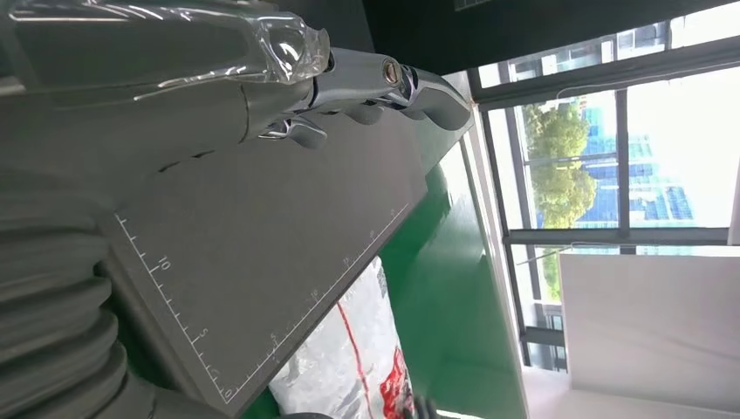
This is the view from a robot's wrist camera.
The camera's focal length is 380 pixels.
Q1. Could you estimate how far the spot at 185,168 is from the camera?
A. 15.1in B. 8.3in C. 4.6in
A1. B

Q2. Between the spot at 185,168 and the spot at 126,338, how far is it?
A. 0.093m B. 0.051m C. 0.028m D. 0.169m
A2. A

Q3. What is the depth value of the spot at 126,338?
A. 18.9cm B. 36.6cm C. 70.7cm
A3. A

